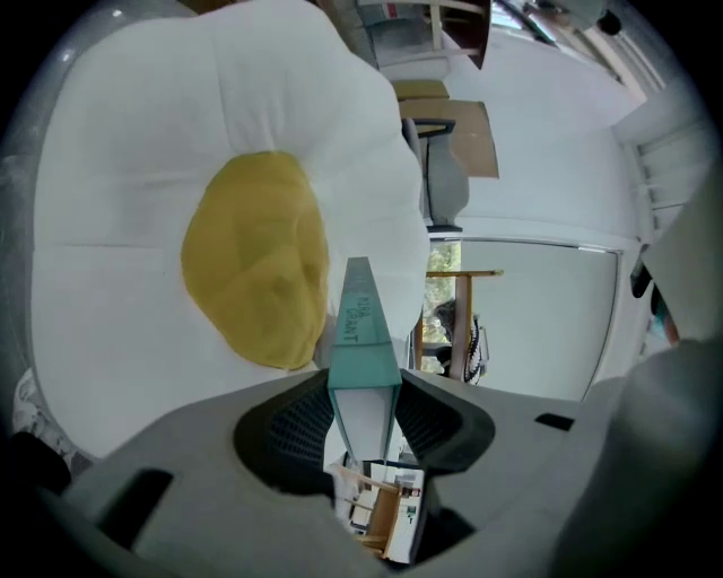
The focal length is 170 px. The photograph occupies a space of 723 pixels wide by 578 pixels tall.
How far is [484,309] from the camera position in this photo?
111.9 cm

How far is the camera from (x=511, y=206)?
0.816 metres

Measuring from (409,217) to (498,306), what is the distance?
1.113 metres

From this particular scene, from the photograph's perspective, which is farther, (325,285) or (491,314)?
(491,314)

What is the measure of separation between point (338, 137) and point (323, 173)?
84 mm

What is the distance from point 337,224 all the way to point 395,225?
179 millimetres

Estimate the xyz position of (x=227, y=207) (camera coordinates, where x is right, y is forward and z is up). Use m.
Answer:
(-0.138, 0.138, 0.083)

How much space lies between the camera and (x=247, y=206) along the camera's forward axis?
0.534 ft

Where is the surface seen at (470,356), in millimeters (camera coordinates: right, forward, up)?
(477, 651, -301)

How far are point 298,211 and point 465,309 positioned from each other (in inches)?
29.09

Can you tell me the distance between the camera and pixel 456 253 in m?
1.162

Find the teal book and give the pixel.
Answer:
(359, 329)

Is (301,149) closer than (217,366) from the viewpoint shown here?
No

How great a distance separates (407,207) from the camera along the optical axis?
48.1 centimetres

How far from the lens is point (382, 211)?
45.3cm

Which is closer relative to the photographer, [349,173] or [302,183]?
[302,183]

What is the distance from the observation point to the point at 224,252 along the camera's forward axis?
0.152m

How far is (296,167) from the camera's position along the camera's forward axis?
0.237 m
